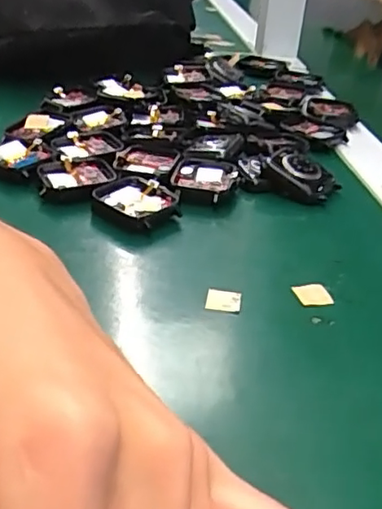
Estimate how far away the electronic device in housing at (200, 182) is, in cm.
36.4
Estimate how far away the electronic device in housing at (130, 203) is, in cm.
33.6
